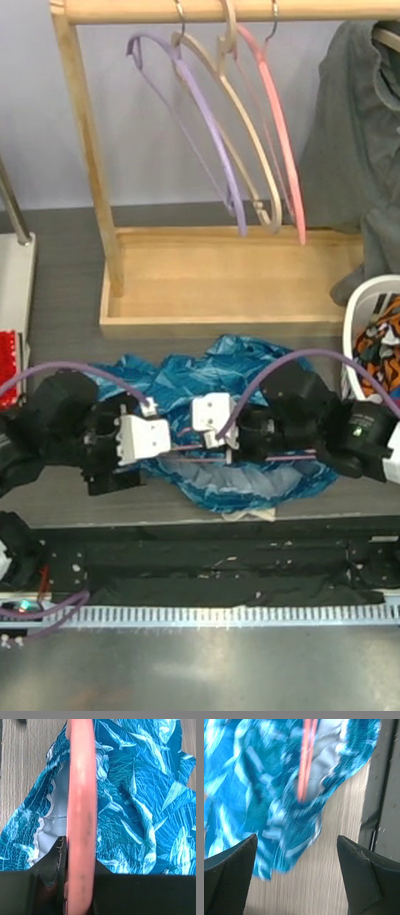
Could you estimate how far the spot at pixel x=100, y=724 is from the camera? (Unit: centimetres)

28.7 centimetres

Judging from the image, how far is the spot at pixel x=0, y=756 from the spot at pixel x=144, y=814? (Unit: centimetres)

21.8 centimetres

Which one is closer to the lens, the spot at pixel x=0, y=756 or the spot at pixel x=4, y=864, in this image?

the spot at pixel x=4, y=864

